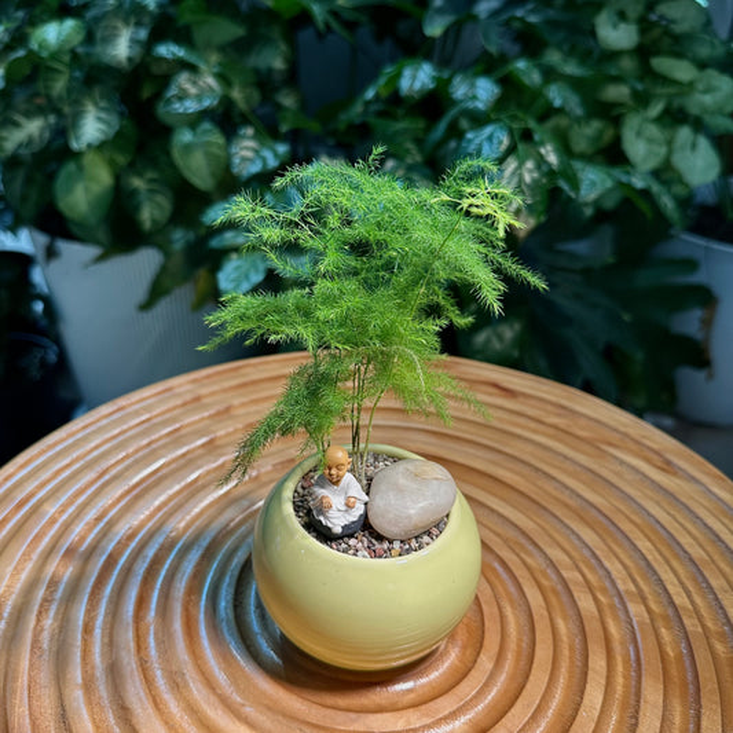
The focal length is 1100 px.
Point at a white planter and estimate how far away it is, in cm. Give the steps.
Pixel: (120, 322)
Opposite edges: (32, 237), (183, 372)
Apparent span = sqrt((183 - 32)**2 + (372 - 237)**2) = 203 px
True span ~ 19.3 cm
Distance from the camera = focal length * true span / apparent span = 1100 * 19.3 / 203 = 104.6 cm
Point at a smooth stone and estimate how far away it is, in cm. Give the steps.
Pixel: (410, 498)
Opposite edges: (369, 520), (450, 475)
Apparent span = sqrt((450 - 369)**2 + (520 - 475)**2) = 93 px
True span ~ 4.5 cm
Distance from the camera = focal length * true span / apparent span = 1100 * 4.5 / 93 = 53.2 cm
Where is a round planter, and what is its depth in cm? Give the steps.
Pixel: (363, 586)
Opposite edges: (256, 570), (471, 600)
Apparent span = sqrt((471 - 256)**2 + (600 - 570)**2) = 217 px
True span ~ 10.2 cm
Distance from the camera = focal length * true span / apparent span = 1100 * 10.2 / 217 = 51.7 cm
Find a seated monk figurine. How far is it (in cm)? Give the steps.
Pixel: (337, 497)
Opposite edges: (336, 446), (338, 537)
Apparent span = sqrt((338 - 336)**2 + (537 - 446)**2) = 91 px
True span ~ 4.3 cm
Distance from the camera = focal length * true span / apparent span = 1100 * 4.3 / 91 = 52.0 cm
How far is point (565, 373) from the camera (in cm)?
93.4
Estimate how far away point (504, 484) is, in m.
0.653
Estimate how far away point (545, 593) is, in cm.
58.2
